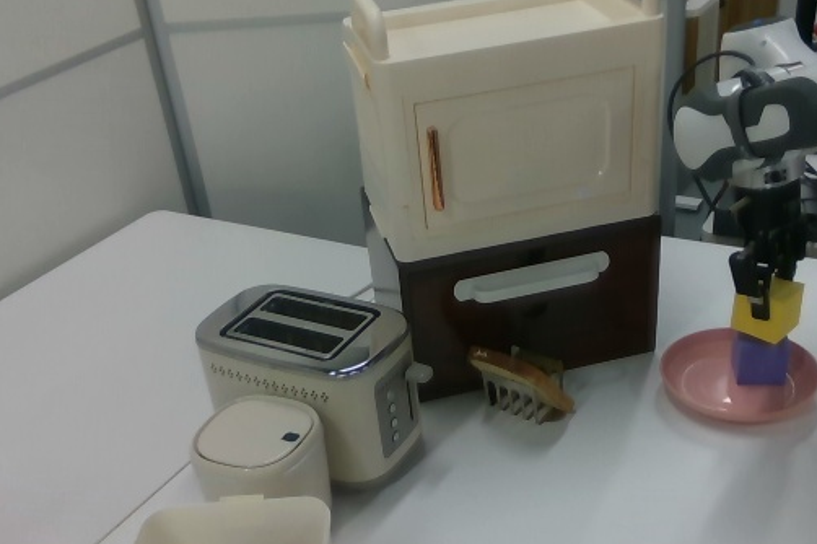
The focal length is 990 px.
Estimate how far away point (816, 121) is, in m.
0.838
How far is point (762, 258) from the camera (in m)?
1.189
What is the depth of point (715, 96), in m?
0.989
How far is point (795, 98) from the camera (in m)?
0.849
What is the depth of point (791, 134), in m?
0.865
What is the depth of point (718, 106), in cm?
96.4
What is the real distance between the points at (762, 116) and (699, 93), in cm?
13.1
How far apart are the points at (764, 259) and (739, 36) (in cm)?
27.1
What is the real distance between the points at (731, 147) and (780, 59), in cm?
14.5
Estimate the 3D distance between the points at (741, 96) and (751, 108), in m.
0.021
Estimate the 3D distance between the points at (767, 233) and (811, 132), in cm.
34.4
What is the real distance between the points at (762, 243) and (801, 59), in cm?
23.2
